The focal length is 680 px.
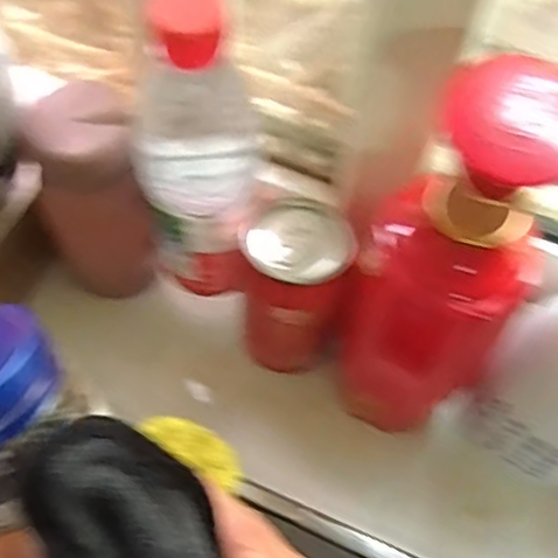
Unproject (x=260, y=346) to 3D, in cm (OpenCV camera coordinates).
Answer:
(-1.1, 4.3, 42.1)

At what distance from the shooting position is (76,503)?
211mm

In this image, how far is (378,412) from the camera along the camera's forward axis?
40.8cm

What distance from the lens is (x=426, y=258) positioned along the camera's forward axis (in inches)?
12.12

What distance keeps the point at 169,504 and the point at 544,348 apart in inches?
8.08

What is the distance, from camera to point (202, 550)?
0.766 feet

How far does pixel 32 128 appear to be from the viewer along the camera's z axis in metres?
0.375

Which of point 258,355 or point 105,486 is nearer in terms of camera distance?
point 105,486

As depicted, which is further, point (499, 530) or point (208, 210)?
point (499, 530)

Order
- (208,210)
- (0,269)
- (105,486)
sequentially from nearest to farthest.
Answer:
(105,486) → (208,210) → (0,269)

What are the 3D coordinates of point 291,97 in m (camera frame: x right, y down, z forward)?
(0.007, -0.113, 0.456)

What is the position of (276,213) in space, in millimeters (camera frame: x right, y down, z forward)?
(-2, -35, 382)

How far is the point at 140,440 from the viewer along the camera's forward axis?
0.225 m

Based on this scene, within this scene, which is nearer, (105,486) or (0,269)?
(105,486)

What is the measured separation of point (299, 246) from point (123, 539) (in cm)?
19.6

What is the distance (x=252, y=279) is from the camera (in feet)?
1.230

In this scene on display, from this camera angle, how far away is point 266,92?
0.447 metres

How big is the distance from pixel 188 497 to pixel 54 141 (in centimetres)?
22.9

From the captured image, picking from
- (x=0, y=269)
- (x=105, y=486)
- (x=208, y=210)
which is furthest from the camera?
(x=0, y=269)

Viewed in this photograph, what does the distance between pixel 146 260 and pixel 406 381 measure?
0.192 metres

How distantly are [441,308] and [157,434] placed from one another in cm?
13.8

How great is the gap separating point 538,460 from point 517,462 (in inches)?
0.53

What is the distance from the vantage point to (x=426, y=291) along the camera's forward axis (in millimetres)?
311
